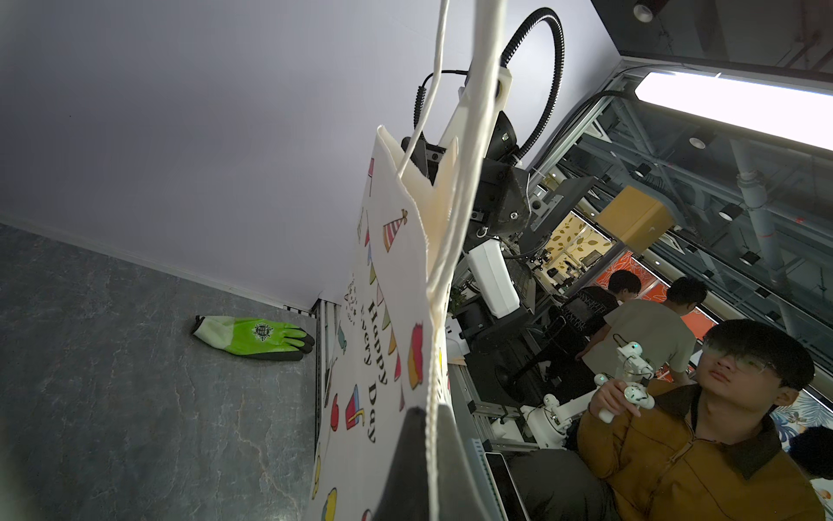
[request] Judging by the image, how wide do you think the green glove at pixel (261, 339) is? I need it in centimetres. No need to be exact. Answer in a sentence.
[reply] The width across the green glove at pixel (261, 339) works out to 8 centimetres.
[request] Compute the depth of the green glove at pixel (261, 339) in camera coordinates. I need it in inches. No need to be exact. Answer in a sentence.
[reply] The depth of the green glove at pixel (261, 339) is 24 inches.
